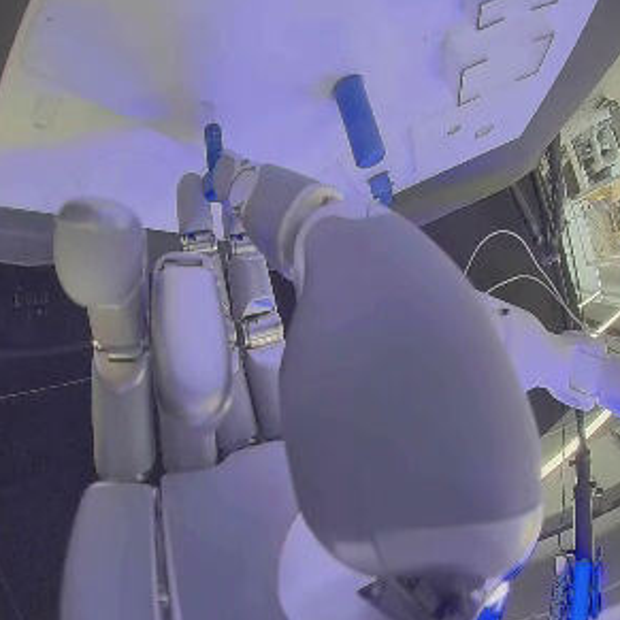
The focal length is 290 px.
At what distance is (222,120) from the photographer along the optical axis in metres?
0.14

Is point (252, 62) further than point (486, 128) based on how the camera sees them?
No

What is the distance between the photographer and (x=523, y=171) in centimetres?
52.6

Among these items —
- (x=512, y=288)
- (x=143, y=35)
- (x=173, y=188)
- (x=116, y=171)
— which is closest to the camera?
(x=143, y=35)

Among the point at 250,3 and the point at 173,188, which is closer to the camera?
the point at 250,3

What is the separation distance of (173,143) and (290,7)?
95 mm

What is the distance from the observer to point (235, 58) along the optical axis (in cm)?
10.3

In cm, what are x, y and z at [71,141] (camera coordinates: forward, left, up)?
(10.9, 12.6, 6.7)

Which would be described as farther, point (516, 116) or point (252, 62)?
point (516, 116)

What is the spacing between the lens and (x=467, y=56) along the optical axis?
11.9 centimetres

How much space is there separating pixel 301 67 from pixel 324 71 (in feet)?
0.05

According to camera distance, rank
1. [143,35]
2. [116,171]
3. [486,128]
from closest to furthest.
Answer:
[143,35] < [116,171] < [486,128]

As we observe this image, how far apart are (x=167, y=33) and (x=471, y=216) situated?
0.80 m

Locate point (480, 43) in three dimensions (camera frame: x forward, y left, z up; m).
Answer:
(0.111, -0.093, 0.112)

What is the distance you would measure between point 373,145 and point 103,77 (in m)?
0.12

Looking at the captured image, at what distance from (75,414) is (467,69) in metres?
0.88

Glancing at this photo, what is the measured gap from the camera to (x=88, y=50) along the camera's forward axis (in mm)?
69

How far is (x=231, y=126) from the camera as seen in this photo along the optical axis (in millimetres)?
149

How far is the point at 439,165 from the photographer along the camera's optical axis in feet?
1.03

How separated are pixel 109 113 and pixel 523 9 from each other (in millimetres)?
216

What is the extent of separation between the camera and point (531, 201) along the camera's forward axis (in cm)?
64.0

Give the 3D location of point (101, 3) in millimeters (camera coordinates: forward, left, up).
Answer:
(57, 70, 78)

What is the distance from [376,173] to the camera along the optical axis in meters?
0.27
